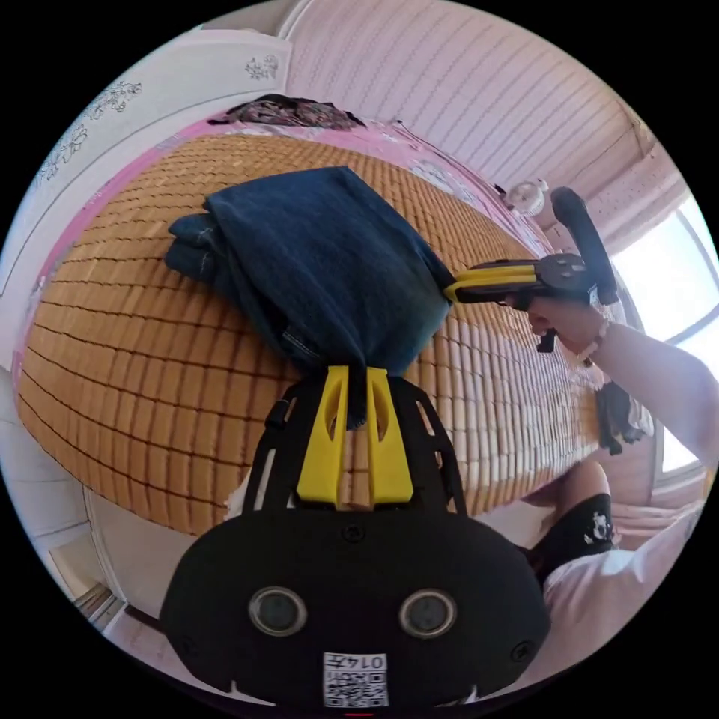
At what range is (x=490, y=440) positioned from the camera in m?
0.273

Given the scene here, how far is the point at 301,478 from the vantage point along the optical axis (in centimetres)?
6.3

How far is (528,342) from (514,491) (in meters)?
0.342

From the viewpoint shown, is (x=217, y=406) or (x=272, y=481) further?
(x=217, y=406)

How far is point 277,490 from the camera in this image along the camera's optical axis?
0.195 ft

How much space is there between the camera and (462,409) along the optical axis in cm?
27.0

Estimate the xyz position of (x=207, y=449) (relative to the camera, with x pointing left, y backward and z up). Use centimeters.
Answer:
(14.4, -15.7, -7.8)

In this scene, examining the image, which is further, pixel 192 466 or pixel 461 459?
pixel 461 459

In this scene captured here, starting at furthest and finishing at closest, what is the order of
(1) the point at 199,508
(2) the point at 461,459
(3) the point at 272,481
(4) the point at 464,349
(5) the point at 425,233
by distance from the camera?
(5) the point at 425,233
(4) the point at 464,349
(2) the point at 461,459
(1) the point at 199,508
(3) the point at 272,481

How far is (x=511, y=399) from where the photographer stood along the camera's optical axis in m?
0.320

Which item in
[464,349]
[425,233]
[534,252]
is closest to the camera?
[464,349]

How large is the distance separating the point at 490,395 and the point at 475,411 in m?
0.051

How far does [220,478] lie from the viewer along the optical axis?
0.501 feet

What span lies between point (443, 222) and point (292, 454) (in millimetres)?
612

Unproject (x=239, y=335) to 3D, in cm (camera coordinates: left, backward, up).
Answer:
(12.9, -19.9, 3.2)

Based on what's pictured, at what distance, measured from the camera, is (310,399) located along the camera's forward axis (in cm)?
9.4

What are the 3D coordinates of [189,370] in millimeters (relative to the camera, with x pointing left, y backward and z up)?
(174, -171, -5)

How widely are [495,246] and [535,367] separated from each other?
0.433 m

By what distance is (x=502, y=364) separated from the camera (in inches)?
13.34

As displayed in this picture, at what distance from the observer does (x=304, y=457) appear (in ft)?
0.231

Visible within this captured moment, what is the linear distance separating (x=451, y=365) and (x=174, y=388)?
34.1 centimetres

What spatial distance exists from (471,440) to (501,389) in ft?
0.400

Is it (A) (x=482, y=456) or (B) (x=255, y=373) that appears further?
(A) (x=482, y=456)
